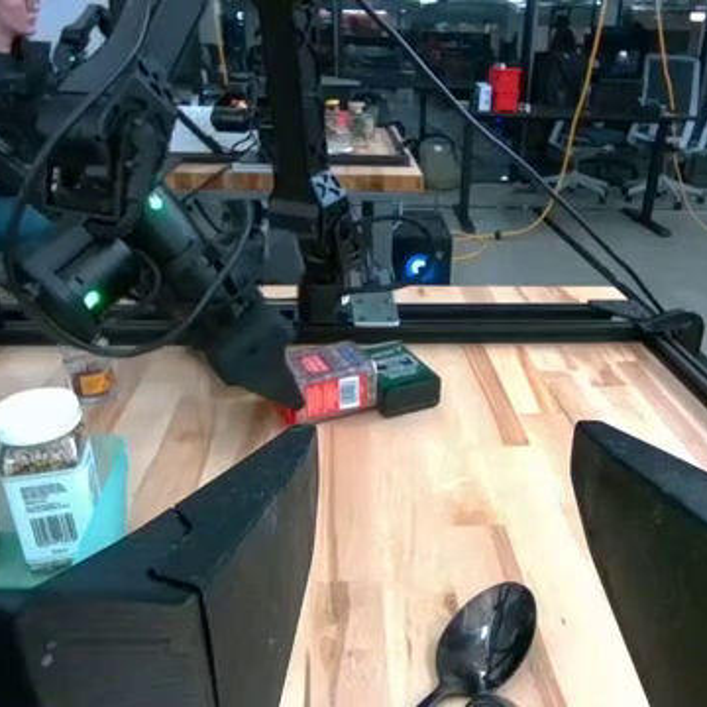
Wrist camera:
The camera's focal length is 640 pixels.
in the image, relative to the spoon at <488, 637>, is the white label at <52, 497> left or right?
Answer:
left
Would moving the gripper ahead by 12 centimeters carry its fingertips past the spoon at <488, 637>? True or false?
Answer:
false
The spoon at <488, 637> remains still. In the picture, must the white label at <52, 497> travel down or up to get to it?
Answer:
down
